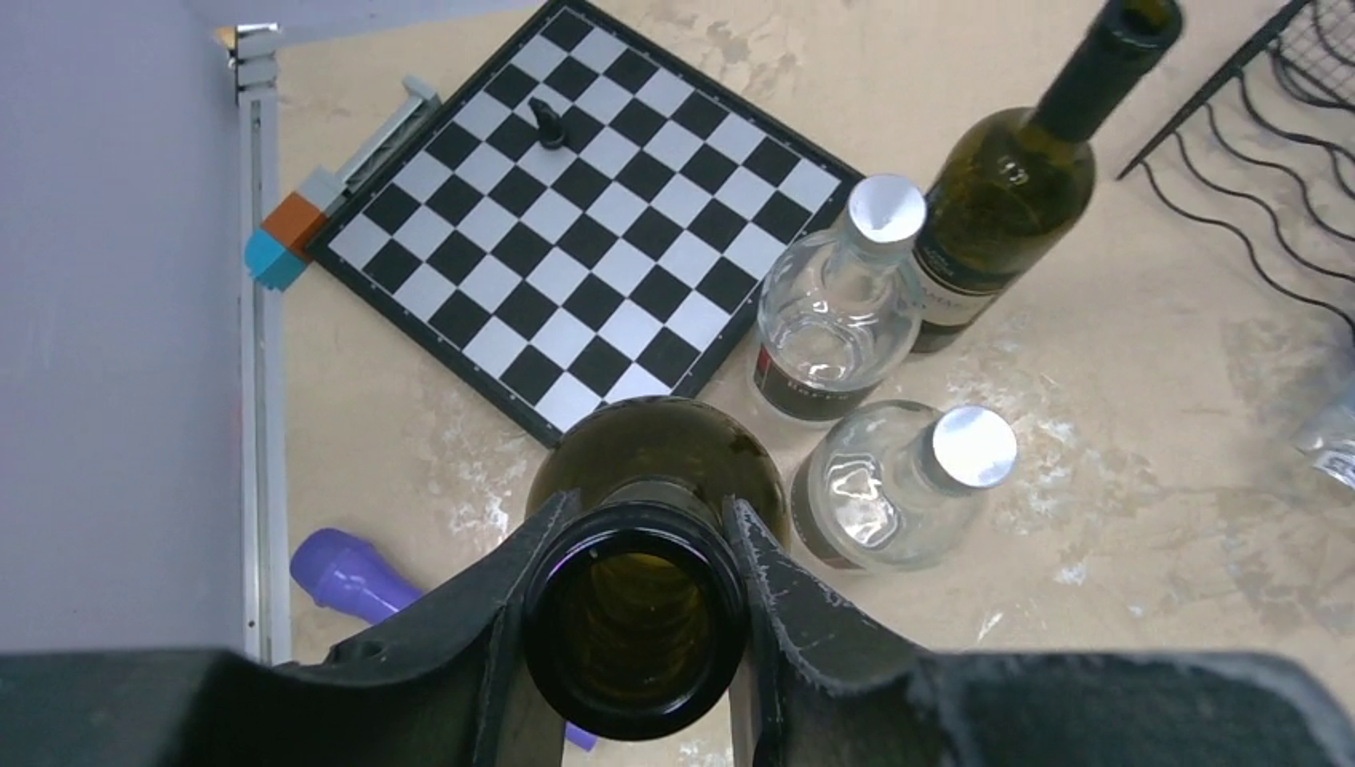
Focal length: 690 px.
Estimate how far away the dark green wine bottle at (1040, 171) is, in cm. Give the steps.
True size ≈ 6.7 cm
Edges: (987, 118), (1082, 213)
Size in the image = √((1082 − 987)² + (213 − 118)²) = 134 px
Distance = focal length × true size / size in the image = 690 × 6.7 / 134 = 34.5 cm
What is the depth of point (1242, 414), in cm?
50.3
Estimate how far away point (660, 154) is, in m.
0.55
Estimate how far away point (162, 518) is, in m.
0.45
